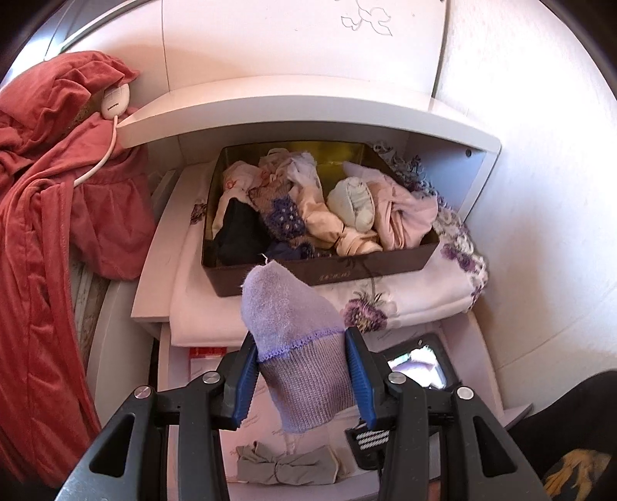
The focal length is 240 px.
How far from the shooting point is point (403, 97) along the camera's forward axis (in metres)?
0.249

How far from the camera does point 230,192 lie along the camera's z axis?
0.300 meters

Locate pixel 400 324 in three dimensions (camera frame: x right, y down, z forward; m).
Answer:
(0.114, 0.071, 0.260)

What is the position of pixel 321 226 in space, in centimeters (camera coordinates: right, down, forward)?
(1.9, -4.3, 26.4)

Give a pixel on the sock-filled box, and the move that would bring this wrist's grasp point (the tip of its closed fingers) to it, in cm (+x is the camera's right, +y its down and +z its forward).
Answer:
(336, 272), offset (3.4, -2.7, 12.2)

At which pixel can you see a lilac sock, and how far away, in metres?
[299,347], 0.096 metres

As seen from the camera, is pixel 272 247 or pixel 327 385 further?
pixel 272 247

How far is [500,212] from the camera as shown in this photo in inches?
10.87

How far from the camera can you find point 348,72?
1.083 ft

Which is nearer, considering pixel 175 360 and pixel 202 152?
pixel 175 360

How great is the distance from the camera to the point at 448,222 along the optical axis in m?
0.348

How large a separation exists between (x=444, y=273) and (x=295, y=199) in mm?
218

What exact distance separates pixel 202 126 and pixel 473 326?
448 millimetres

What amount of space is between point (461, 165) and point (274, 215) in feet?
1.076

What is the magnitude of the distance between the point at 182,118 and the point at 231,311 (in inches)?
8.42

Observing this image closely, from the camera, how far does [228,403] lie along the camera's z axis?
0.065 m

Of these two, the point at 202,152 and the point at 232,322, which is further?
the point at 202,152

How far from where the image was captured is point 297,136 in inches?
17.10

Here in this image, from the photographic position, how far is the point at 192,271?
26.4cm
